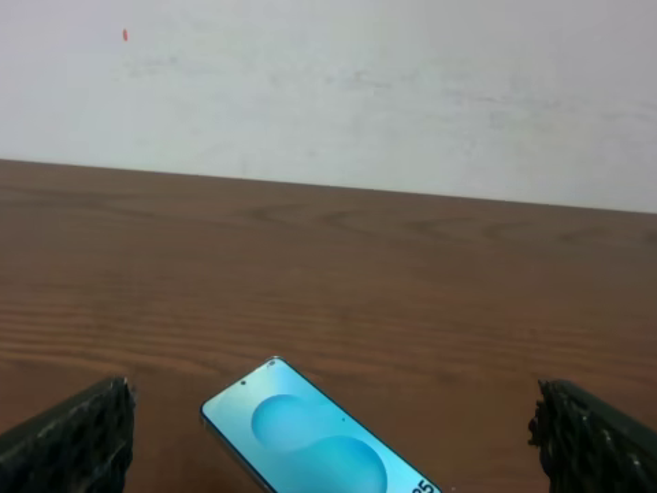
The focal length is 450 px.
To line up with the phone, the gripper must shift left.
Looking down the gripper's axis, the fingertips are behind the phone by 110 mm.
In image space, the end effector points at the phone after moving down.
